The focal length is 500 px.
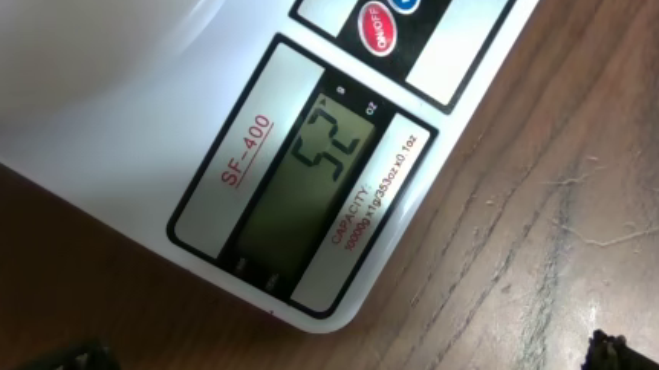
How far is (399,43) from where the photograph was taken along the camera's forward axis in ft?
0.48

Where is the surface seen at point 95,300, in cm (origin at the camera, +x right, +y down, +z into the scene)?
(-7.9, 3.9, 17.1)

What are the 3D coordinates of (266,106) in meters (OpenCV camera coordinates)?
(-0.018, -0.023, 0.146)

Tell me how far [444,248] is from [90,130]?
11.5 cm

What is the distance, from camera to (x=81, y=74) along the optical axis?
13.3 centimetres

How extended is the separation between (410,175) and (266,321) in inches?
2.75

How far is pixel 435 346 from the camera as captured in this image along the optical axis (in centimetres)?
16.6

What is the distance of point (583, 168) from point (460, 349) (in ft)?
0.24

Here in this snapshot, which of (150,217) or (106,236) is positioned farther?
(106,236)

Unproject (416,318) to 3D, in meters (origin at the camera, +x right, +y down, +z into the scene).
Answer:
(0.030, 0.045, 0.166)

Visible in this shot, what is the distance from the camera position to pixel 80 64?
0.13 meters

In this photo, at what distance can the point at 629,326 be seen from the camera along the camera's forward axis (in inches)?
6.40

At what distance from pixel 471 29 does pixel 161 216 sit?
107mm

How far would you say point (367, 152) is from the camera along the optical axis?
149mm

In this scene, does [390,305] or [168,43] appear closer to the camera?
[168,43]

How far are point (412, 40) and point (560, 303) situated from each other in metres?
0.10

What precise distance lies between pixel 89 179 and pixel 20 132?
0.076 ft

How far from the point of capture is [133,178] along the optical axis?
0.479ft

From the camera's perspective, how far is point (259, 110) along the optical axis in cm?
14.6

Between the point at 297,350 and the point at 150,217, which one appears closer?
the point at 150,217

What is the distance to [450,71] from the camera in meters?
0.15
